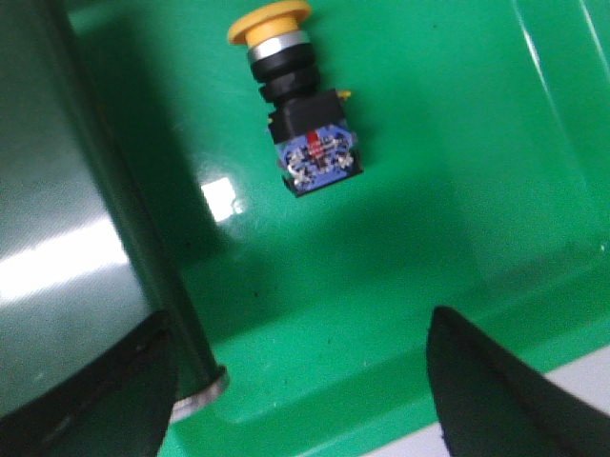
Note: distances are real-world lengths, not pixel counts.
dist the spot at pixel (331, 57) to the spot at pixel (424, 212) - 3.6 in
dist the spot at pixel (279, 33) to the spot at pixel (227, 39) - 1.7 in
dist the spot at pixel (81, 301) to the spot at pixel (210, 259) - 2.9 in
